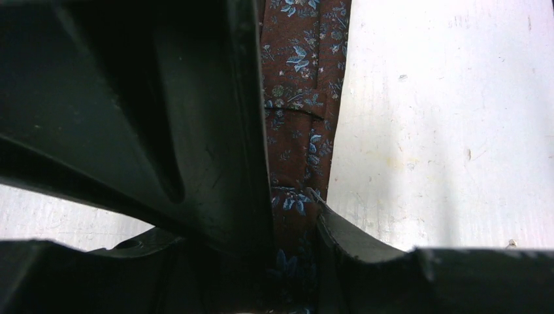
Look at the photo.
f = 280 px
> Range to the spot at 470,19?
Roughly 17.6 cm from the viewpoint.
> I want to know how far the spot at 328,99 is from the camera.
It's roughly 16.0 cm from the lens.
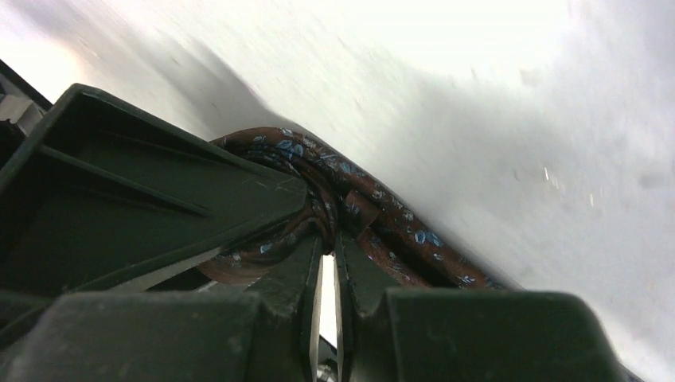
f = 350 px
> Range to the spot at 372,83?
Roughly 10.4 cm from the viewpoint.
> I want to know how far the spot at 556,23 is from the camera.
It's roughly 7.0 cm from the lens.
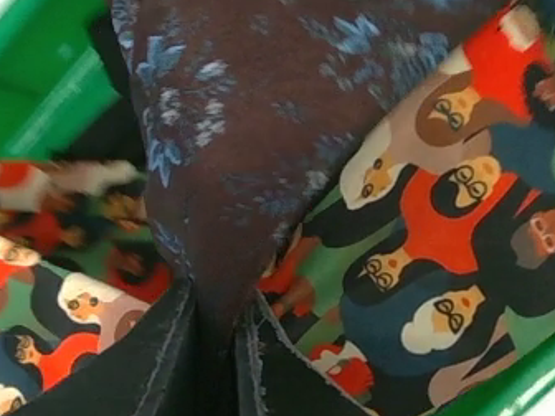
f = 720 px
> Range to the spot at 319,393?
Roughly 8.8 cm from the viewpoint.
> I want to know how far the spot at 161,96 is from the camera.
It's roughly 13.1 cm from the lens.
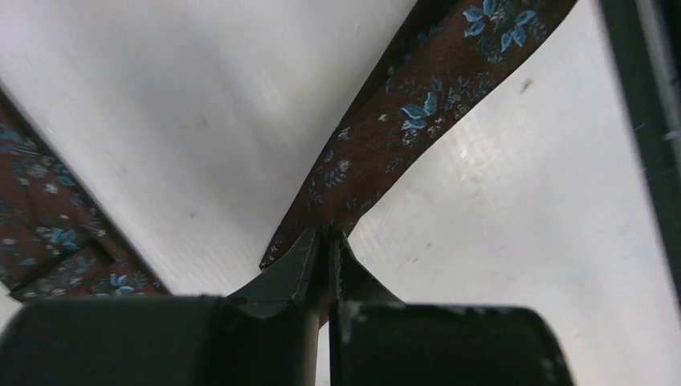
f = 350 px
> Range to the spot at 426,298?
Roughly 19.8 cm from the viewpoint.
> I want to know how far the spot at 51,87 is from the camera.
It's roughly 15.1 cm from the lens.
